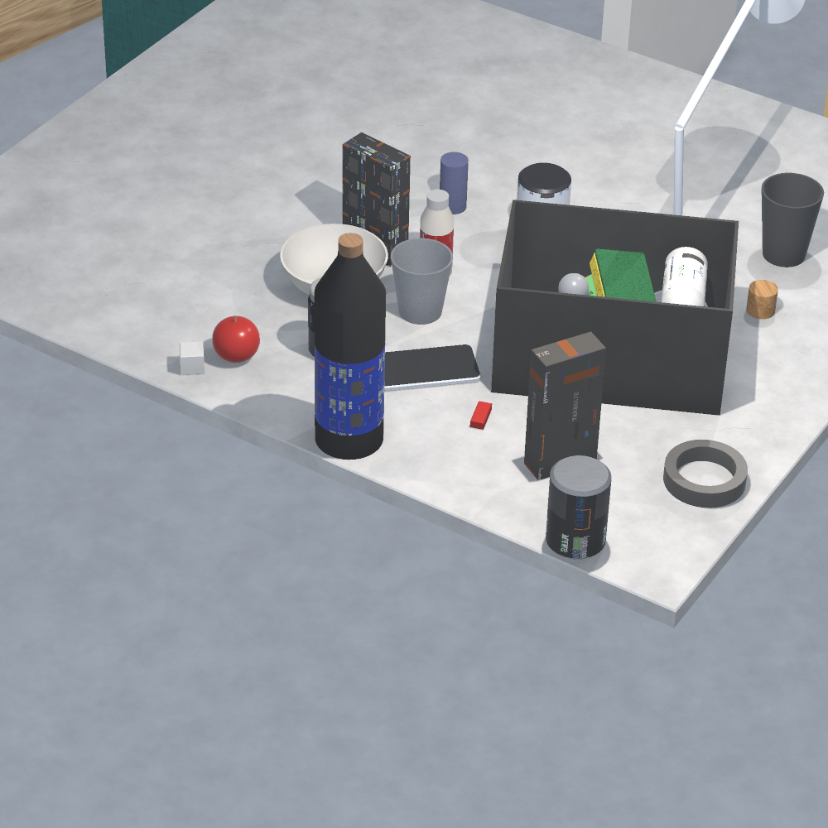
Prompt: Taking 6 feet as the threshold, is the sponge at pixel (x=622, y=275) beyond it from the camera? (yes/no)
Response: yes

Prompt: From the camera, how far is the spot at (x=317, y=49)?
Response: I'd estimate 13.4 feet.

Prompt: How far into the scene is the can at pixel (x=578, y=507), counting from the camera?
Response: Looks like 10.2 feet.

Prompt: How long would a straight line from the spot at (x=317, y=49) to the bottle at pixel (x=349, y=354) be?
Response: ~3.3 feet

